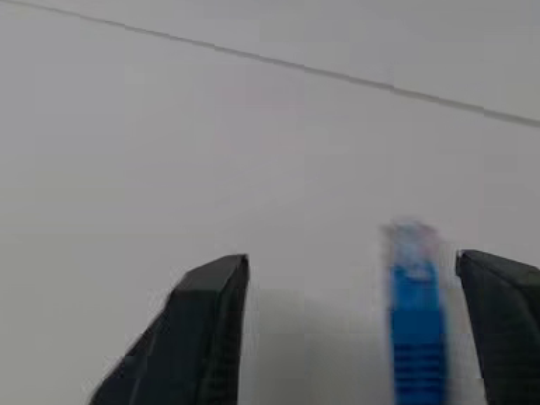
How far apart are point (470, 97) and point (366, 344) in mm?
95

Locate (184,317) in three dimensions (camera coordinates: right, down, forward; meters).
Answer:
(-0.011, 0.015, 0.073)

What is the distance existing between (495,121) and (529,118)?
0.39 inches

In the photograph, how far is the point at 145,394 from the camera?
0.206ft

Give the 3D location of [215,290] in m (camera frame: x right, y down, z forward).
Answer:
(-0.008, 0.012, 0.078)

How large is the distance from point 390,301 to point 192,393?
0.059 metres

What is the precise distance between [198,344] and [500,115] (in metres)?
0.127

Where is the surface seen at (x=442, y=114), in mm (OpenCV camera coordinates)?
(51, -26, 162)

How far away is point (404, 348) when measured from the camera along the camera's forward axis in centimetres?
10.2

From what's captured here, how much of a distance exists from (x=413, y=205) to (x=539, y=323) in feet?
0.220

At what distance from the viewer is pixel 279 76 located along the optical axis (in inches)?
7.15

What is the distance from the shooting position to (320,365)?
0.341 ft

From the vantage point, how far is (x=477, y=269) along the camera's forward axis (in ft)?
0.291

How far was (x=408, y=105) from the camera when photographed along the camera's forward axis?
0.545 ft

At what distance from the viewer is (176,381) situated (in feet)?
0.210

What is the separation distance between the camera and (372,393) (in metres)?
0.100

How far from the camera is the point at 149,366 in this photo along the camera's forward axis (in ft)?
0.217

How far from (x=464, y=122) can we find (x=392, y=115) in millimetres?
21
